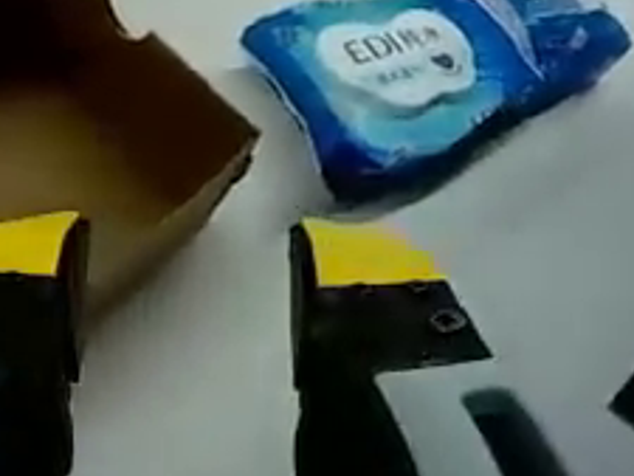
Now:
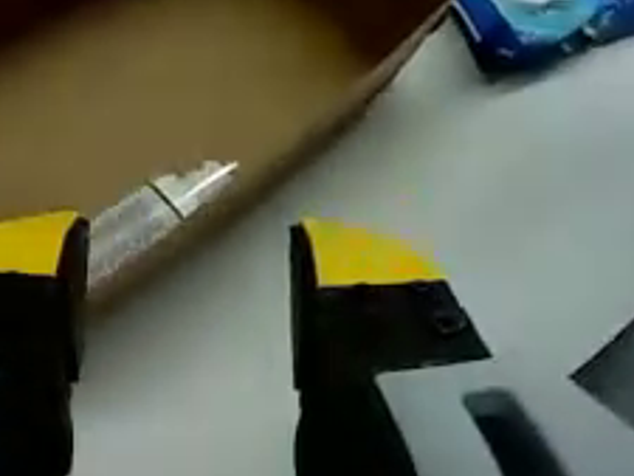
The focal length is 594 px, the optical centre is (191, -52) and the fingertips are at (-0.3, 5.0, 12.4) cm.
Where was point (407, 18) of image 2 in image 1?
[208, 157]
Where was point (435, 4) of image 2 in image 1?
[237, 145]
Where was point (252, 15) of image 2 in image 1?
[26, 146]
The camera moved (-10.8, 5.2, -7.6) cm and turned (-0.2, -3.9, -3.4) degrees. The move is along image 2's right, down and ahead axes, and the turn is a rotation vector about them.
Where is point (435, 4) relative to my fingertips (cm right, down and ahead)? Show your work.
Same point in image 1: (237, 145)
Lens distortion: too large to triangulate
Depth by eye ≈ 30.7 cm
Right of the camera ≈ 13.4 cm
Down from the camera ≈ 3.1 cm
From the fingertips = (right, down, depth) − fingertips = (13.4, 3.1, 30.7) − (-0.3, 5.0, 12.4) = (13.7, -1.9, 18.3) cm
Between the fingers? no
